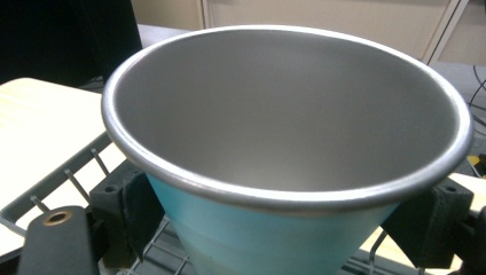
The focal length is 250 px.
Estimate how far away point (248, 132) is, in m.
0.129
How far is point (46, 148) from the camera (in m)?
0.309
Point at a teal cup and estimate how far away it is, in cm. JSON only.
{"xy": [258, 228], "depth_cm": 4.7}
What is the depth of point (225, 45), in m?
0.101
